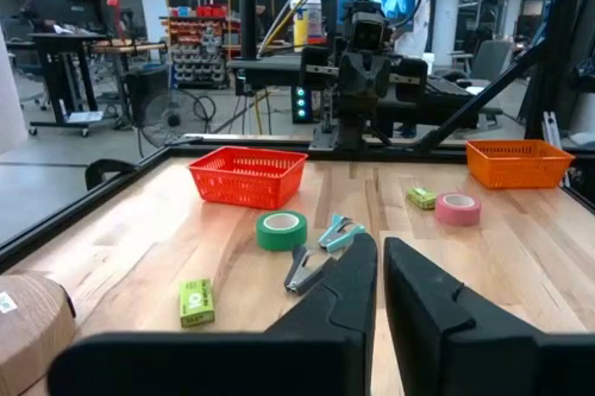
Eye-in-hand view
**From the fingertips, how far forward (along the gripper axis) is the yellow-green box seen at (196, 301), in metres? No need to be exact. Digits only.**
0.19

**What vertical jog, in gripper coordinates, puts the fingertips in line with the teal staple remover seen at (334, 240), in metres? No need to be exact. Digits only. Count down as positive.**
0.16

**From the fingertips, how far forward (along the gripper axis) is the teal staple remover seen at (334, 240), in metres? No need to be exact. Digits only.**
0.31

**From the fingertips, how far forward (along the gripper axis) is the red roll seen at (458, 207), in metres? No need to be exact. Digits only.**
0.37

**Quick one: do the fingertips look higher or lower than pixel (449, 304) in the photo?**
Higher.

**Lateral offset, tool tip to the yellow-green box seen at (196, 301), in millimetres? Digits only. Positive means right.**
-143

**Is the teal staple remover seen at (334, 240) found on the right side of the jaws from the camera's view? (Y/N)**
N.

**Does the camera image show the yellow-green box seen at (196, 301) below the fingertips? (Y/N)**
Y.

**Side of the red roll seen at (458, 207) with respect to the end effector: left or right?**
right

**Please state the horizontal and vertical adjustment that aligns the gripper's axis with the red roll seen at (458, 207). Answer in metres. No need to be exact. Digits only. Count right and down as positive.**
(0.14, 0.15)

